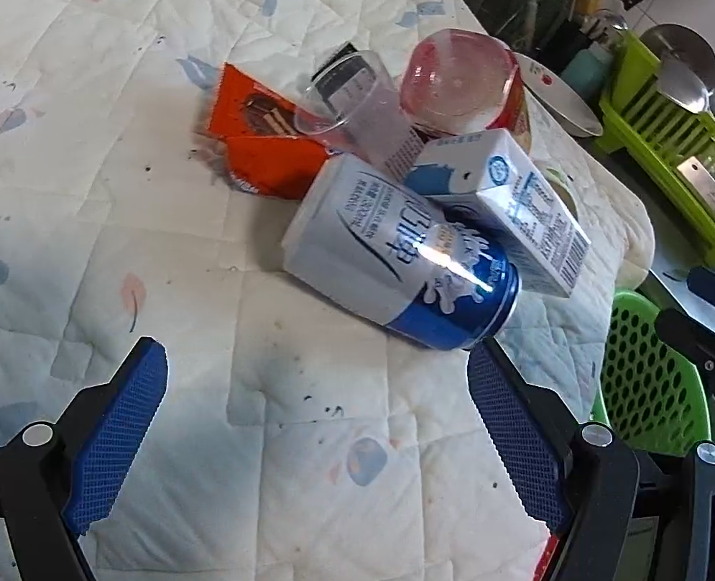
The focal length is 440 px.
Please report the distance between the lens and point [363, 183]. (in centimeters) Tell me briefly. 19 centimeters, roughly.
Is point [638, 157] nearer the camera than point [170, 237], or is it the reverse? Tell me briefly. Closer: point [170, 237]
How far is it from point [651, 364] over to point [664, 252], in centimeters? Tell me briefly. Around 15 centimeters.
